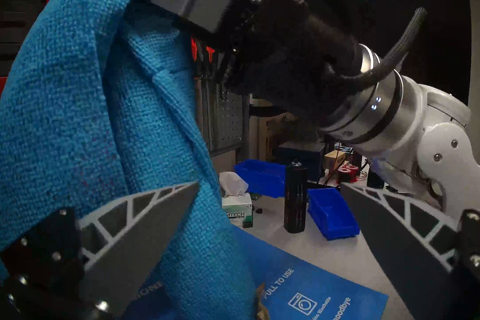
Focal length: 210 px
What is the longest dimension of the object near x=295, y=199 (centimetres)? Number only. 22
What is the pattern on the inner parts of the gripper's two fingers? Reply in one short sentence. They have a lattice of light ribs with dark gaps between them.
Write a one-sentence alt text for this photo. A blue cloth hangs in front of a gripper's open jaws, with a robot arm and a cluttered worktable behind it.
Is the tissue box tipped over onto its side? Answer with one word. No
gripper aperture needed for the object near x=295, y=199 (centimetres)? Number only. 7
